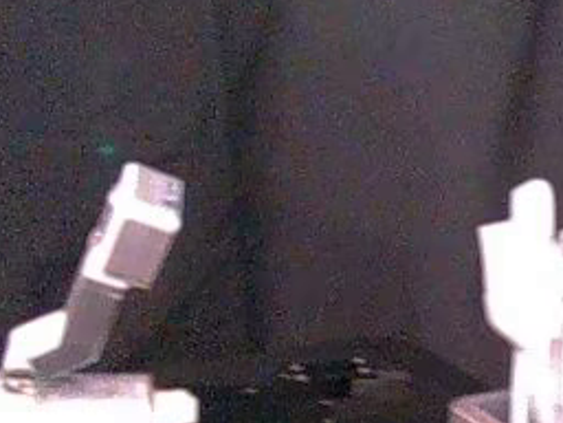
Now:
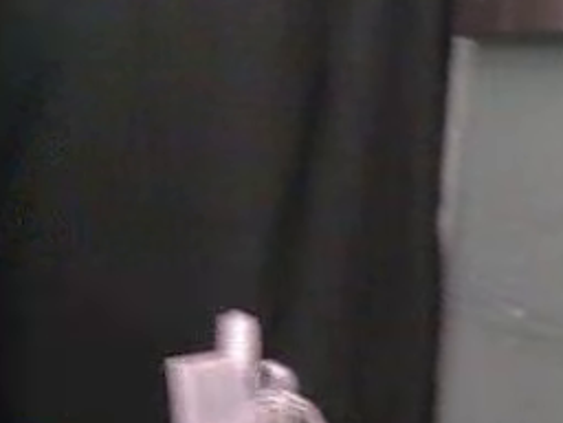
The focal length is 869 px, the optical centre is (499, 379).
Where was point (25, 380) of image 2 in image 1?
[278, 281]
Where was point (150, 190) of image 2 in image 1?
[385, 92]
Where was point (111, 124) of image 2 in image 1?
[348, 26]
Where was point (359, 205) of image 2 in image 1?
out of view
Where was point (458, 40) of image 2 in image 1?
out of view
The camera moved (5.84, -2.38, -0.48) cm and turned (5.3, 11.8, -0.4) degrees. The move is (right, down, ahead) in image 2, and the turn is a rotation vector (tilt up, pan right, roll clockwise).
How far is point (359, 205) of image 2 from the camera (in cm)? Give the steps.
Same point in image 1: out of view, so can't triangulate
Depth ≈ 100.9 cm
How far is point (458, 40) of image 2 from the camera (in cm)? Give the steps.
Same point in image 1: out of view, so can't triangulate
Depth ≈ 99.0 cm
